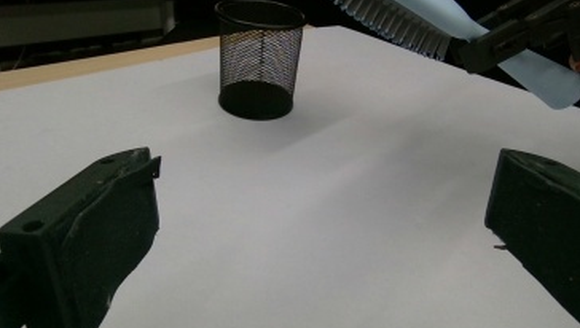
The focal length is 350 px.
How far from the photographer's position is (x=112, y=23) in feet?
5.130

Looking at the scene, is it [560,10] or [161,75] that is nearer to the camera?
[560,10]

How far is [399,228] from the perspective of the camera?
0.260 m

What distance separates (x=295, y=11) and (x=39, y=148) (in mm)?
265

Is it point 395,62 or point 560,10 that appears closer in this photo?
point 560,10

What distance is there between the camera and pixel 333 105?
0.410 metres

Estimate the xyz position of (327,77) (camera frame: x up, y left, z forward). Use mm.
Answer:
(121, -52, 479)

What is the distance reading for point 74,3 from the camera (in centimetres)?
142.8

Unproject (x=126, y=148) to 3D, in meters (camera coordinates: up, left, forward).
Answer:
(0.013, 0.140, 0.300)

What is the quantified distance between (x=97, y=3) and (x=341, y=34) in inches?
51.85

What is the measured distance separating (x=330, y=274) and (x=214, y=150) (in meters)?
0.154

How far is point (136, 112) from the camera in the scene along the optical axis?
0.348 m

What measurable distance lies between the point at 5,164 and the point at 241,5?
0.249 metres

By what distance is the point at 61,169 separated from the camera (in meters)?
0.269

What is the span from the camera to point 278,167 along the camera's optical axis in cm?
30.2

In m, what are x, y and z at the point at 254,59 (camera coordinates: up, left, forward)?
(0.097, 0.033, 0.321)

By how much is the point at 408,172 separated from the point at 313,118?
119 millimetres

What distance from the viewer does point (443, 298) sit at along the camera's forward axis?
0.215 m

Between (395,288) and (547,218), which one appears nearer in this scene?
(547,218)

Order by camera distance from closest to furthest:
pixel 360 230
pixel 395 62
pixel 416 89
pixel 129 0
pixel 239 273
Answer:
pixel 239 273 < pixel 360 230 < pixel 416 89 < pixel 395 62 < pixel 129 0

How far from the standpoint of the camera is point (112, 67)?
1.509 feet

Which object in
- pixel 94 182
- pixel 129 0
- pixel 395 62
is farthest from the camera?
pixel 129 0
